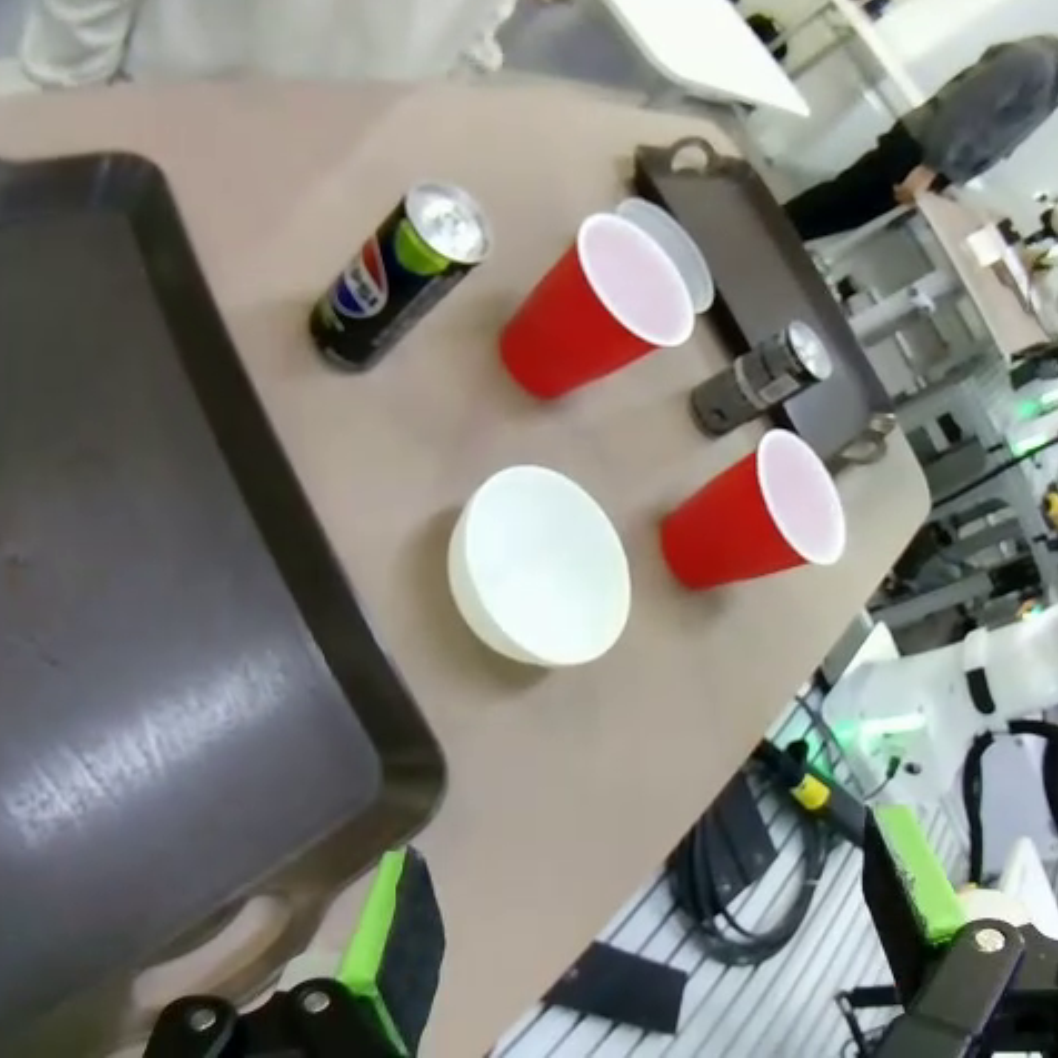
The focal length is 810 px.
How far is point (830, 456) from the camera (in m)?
0.817
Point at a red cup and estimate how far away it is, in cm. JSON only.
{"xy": [770, 514], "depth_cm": 51.8}
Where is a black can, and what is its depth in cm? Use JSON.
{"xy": [434, 236], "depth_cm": 36.9}
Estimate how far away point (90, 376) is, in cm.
33.3
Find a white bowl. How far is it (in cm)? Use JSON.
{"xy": [536, 563], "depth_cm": 47.8}
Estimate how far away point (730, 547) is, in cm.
55.1
